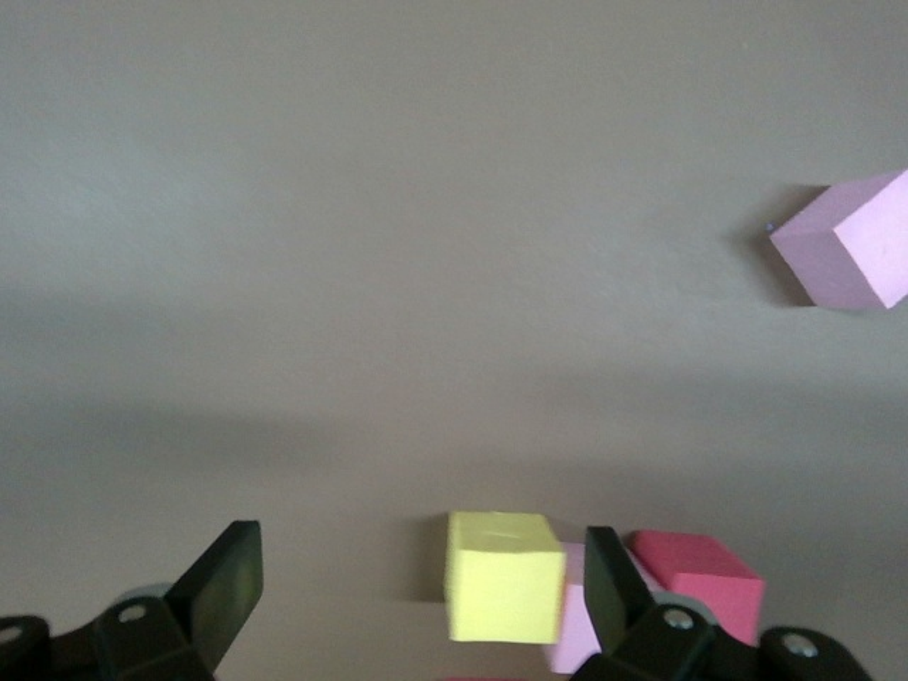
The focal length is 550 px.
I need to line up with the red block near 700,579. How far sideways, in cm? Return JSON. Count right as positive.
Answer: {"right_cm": 16.1}
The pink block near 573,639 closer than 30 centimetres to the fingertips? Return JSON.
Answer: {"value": true}
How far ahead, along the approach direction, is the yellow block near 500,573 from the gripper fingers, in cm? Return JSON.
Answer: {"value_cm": 15.6}
